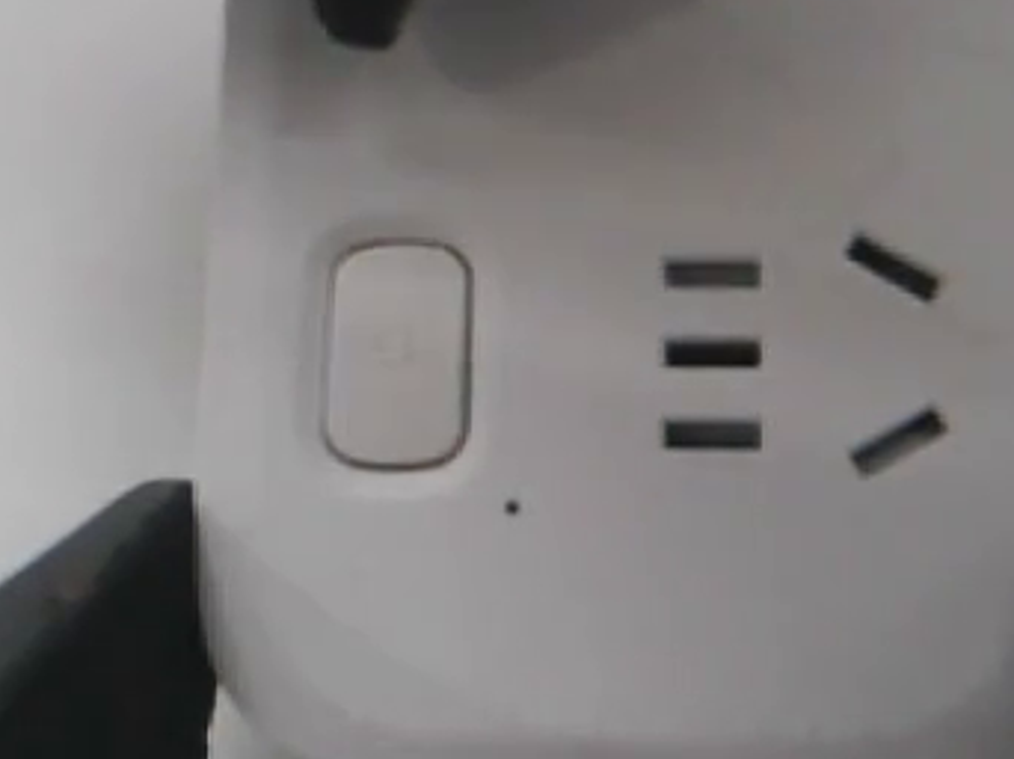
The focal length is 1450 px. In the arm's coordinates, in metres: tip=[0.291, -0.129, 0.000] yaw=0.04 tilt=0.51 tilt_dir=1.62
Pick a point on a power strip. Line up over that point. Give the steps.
Power strip: at (635, 630)
Where the gripper would land: (649, 637)
Offset right in the image ≈ -0.001 m
Offset up in the image ≈ 0.002 m
Image right, in the arm's axes = (cos(yaw), sin(yaw)) = (cos(0.04), sin(0.04)) = (0.999, 0.040)
Image up, in the arm's axes = (-sin(yaw), cos(yaw)) = (-0.040, 0.999)
Move = offset right × image right + offset up × image up = -0.001 × (0.999, 0.040) + 0.002 × (-0.040, 0.999) = (-0.001, 0.002) m
New position = tip + move = (0.291, -0.129) + (-0.001, 0.002) = (0.290, -0.127) m
Distance to move = √((-0.001)² + 0.002²) = 0.002 m
Lined up to begin with (within 0.02 m)? 0.002 < 0.02, so yes
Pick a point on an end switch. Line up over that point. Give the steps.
End switch: at (398, 354)
Where the gripper would land: (649, 637)
Offset right in the image ≈ -0.019 m
Offset up in the image ≈ 0.023 m
Image right, in the arm's axes = (cos(yaw), sin(yaw)) = (cos(0.04), sin(0.04)) = (0.999, 0.040)
Image up, in the arm's axes = (-sin(yaw), cos(yaw)) = (-0.040, 0.999)
Move = offset right × image right + offset up × image up = -0.019 × (0.999, 0.040) + 0.023 × (-0.040, 0.999) = (-0.020, 0.022) m
New position = tip + move = (0.291, -0.129) + (-0.020, 0.022) = (0.271, -0.107) m
Distance to move = √((-0.020)² + 0.022²) = 0.030 m
Lined up to begin with (within 0.02 m)? 0.030 ≥ 0.02, so no
